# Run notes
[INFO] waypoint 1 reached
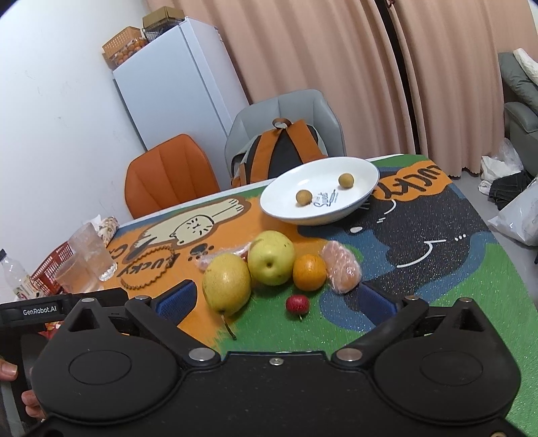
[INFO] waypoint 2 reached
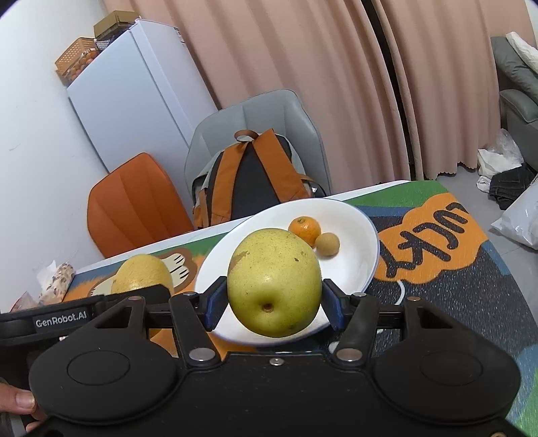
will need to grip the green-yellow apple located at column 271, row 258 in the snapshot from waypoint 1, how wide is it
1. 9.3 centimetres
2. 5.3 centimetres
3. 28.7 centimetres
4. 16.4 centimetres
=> 2
